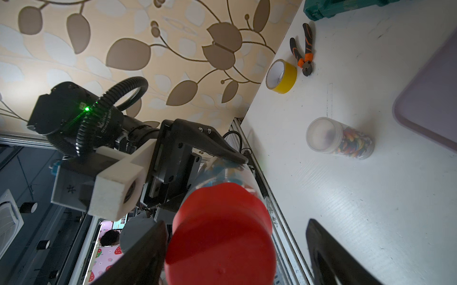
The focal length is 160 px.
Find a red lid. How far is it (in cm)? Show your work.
Location: (221, 247)
Edges: (173, 233), (271, 233)
Size in pixels = 271 - 173 = 98 px
True size: about 5.4 cm
Depth = focal length * true size / size in pixels = 160 * 5.4 / 98 = 8.8 cm
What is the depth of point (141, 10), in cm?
49.5
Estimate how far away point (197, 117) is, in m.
0.759
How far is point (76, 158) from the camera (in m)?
0.115
